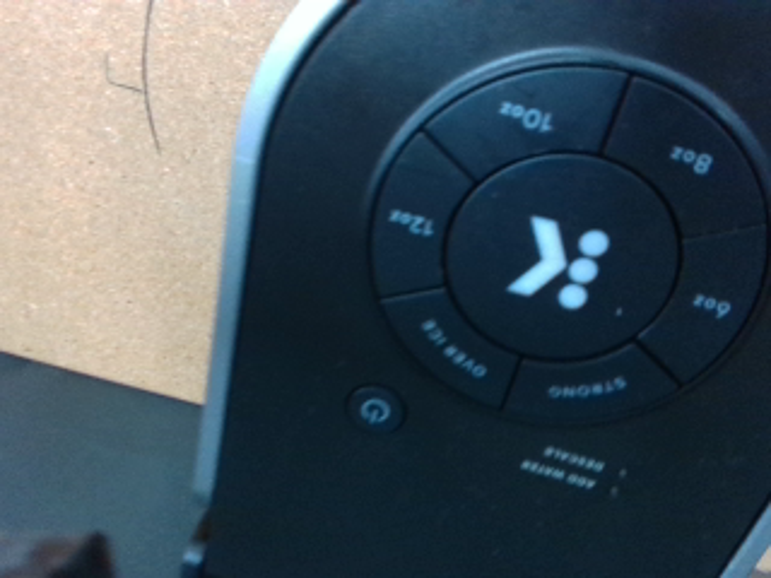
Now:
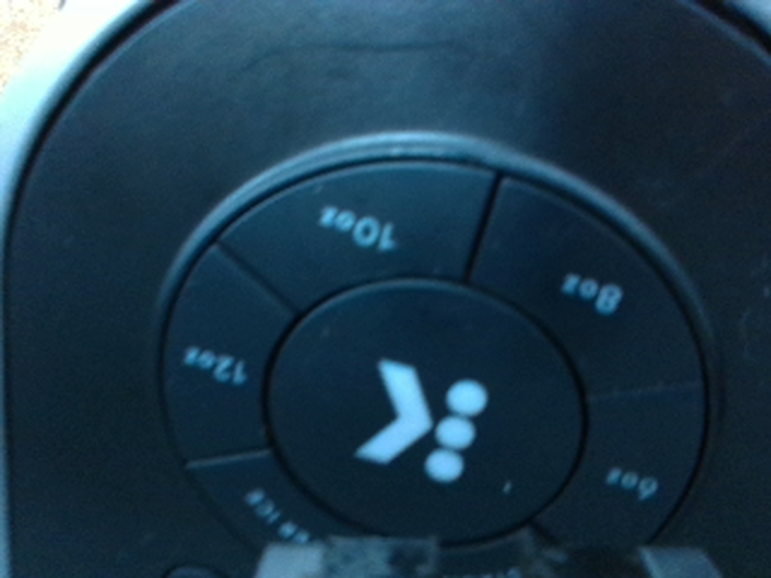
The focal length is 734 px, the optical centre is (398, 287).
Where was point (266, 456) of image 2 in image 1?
[441, 292]
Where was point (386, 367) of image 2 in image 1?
[536, 221]
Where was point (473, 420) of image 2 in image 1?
[597, 260]
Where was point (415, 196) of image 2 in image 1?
[569, 92]
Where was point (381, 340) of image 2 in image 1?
[534, 200]
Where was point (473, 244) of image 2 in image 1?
[608, 126]
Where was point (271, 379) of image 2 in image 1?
[450, 233]
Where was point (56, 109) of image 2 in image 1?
[319, 36]
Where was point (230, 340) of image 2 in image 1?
[423, 203]
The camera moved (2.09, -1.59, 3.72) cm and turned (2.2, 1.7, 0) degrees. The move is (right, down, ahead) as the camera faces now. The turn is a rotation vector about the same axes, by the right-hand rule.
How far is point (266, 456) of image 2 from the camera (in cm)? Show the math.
In image 1: (441, 292)
Lens distortion: small
Without the rotation = (441, 292) rotated by (-2.2, -1.7, 0) degrees = (419, 320)
Shift in x = 419 - 266 = 153 px
Pixels from centre = 419 - 398 = 21 px
Depth = (focal length × move right - pixels from centre × move ahead) / shift = (734 × 2.09 - 21 × 3.72) / 153 = (1534.06 - 78.12) / 153 = 1455.94 / 153 = 9.5 cm
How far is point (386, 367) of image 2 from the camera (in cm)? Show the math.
In image 1: (536, 221)
Lens distortion: small
Without the rotation = (536, 221) rotated by (-2.2, -1.7, 0) degrees = (513, 250)
Shift in x = 513 - 386 = 127 px
Pixels from centre = 513 - 398 = 115 px
Depth = (focal length × move right - pixels from centre × move ahead) / shift = (734 × 2.09 - 115 × 3.72) / 127 = (1534.06 - 427.8) / 127 = 1106.26 / 127 = 8.7 cm
